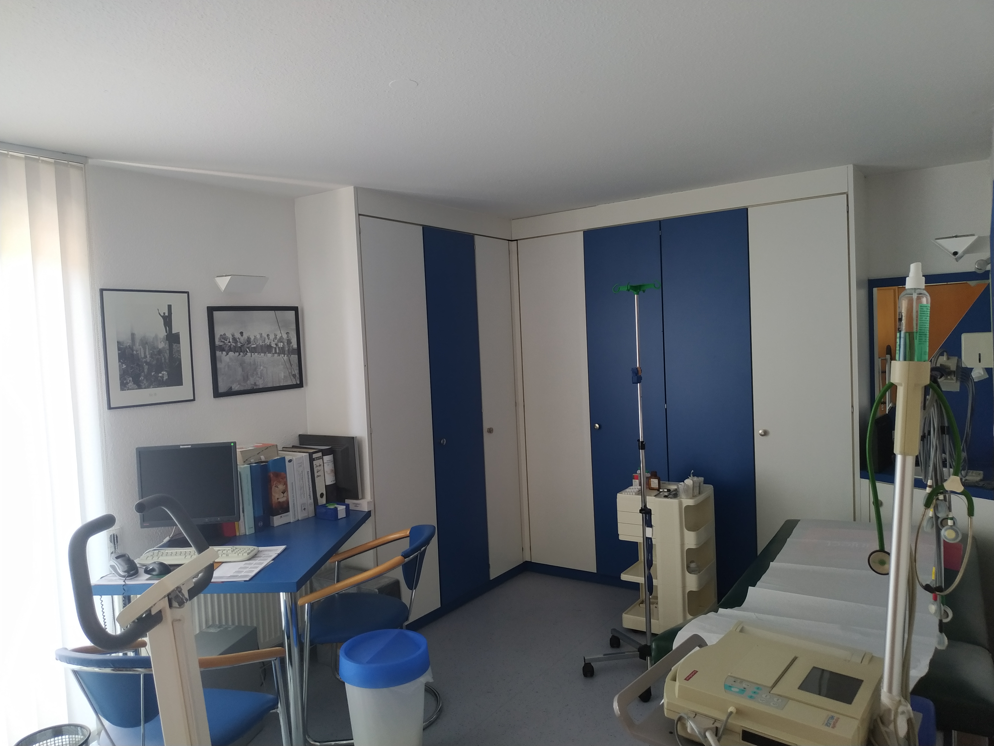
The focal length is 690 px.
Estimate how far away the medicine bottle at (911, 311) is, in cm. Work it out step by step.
Edge pixels: (915, 262), (911, 361)
True size ~ 18.0 cm
Size in pixels = sqrt((915 - 911)**2 + (361 - 262)**2) = 99 px
Depth = focal length * true size / size in pixels = 690 * 18.0 / 99 = 125.5 cm
